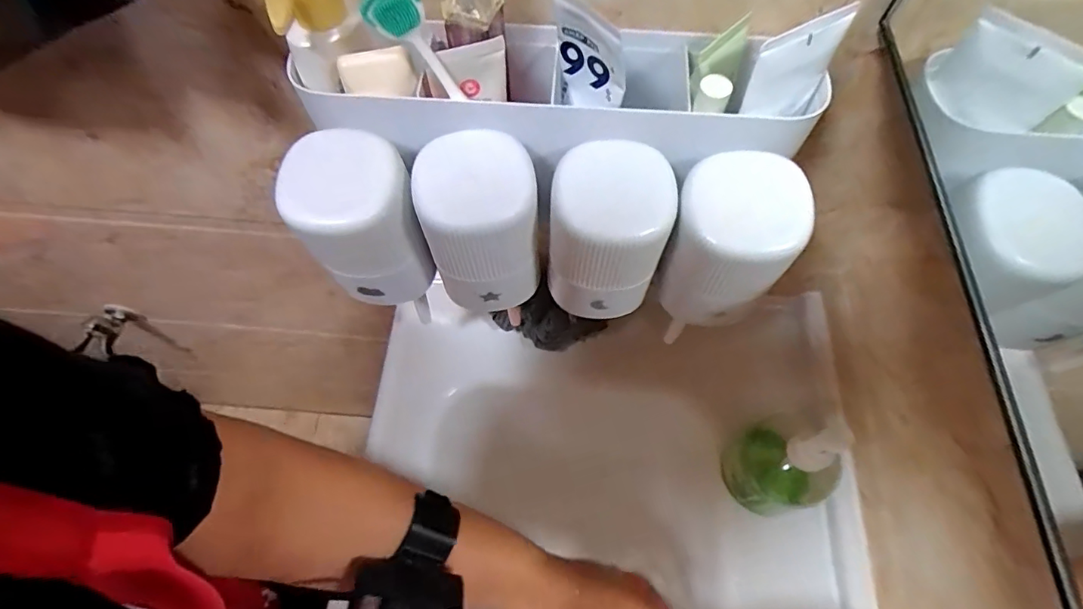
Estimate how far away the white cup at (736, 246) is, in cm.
31.8
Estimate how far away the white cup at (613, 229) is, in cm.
31.7
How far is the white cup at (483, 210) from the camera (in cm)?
32.3
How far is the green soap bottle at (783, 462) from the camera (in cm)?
45.6
